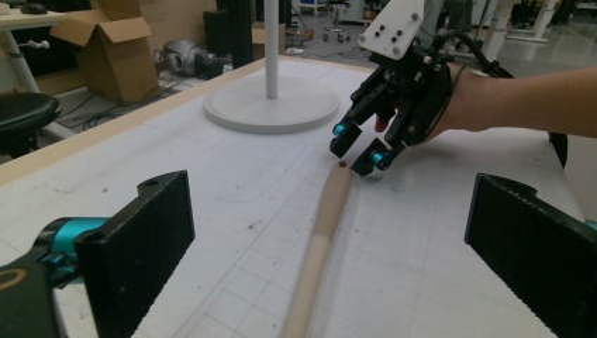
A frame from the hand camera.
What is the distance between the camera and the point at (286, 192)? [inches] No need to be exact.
Looks like 12 in.
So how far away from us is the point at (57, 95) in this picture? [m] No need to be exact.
It's 2.15 m away.
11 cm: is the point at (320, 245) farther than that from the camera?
Yes
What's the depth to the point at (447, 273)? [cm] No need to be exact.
Close to 22 cm.
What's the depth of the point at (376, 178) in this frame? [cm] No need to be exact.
Roughly 32 cm from the viewpoint.
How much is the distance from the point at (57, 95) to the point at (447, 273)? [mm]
Roughly 2723 mm in a straight line.
